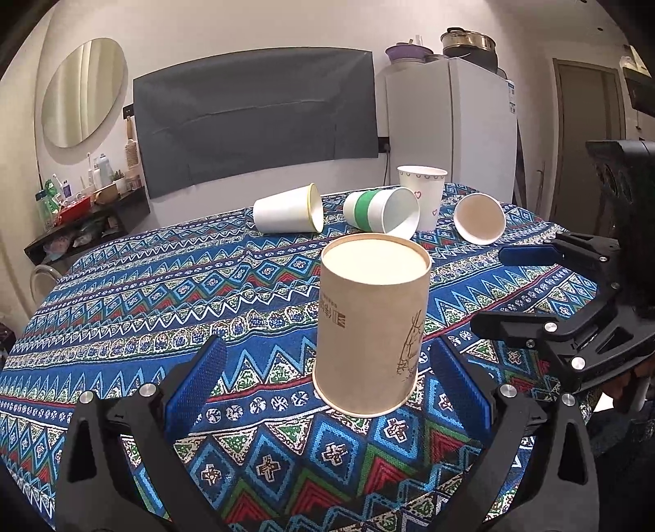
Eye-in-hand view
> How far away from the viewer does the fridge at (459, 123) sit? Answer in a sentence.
The camera sees the fridge at (459, 123) at a depth of 73.8 cm.
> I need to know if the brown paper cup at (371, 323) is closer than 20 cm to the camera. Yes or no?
yes
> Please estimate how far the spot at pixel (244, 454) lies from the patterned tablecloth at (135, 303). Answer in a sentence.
The patterned tablecloth at (135, 303) lies at a distance from the spot at pixel (244, 454) of about 22.7 cm.
